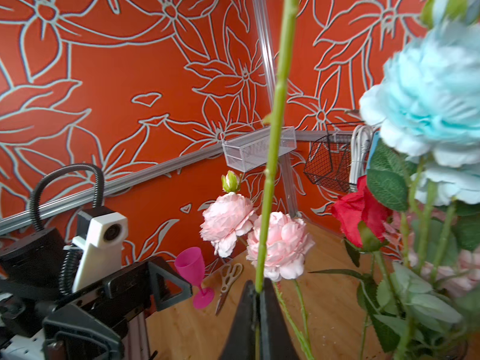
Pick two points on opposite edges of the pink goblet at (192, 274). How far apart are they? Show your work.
Real size ≈ 19.2 cm
Edges: (185, 249), (203, 307)
Size in the image = sqrt((203 - 185)^2 + (307 - 249)^2) = 61 px
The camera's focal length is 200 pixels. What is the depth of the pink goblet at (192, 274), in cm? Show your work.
Distance = focal length * real size / size in the image = 200 * 19.2 / 61 = 63.0 cm
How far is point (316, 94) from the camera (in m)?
0.698
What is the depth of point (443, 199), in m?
0.137
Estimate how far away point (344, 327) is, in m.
0.519
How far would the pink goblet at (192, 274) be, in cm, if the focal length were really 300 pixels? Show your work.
Distance = focal length * real size / size in the image = 300 * 19.2 / 61 = 94.4 cm
